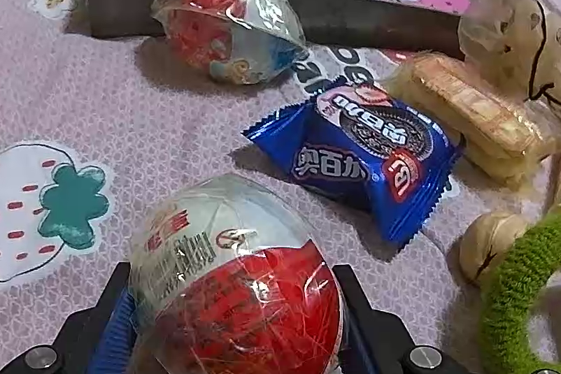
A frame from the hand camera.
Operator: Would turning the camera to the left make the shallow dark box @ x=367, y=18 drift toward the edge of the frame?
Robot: Yes.
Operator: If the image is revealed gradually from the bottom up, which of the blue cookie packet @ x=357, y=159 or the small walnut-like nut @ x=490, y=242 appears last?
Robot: The blue cookie packet.
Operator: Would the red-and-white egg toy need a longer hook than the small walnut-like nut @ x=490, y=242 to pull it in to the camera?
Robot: No.
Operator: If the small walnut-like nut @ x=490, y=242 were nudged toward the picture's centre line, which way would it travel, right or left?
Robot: Left.
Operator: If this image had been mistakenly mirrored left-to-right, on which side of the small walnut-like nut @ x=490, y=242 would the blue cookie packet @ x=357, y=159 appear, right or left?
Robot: Right.
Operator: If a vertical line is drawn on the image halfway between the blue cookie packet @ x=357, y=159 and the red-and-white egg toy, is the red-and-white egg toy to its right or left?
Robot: Left.
